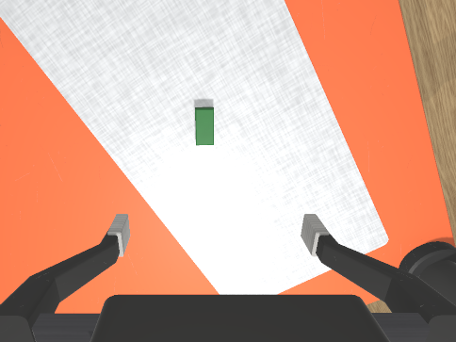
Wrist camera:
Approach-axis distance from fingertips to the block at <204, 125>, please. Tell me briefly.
8.3in along the approach axis.
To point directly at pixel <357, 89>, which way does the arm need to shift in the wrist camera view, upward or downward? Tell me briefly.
Go up to aim at pixel <357, 89>.
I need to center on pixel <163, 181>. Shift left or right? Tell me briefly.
Left, as far as I can tell.
